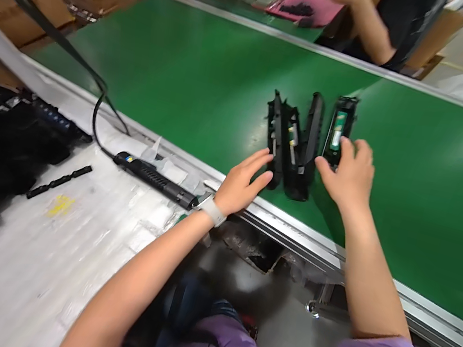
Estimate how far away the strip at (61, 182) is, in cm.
41.7
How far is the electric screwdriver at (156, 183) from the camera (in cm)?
41.2
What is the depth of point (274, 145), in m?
0.46
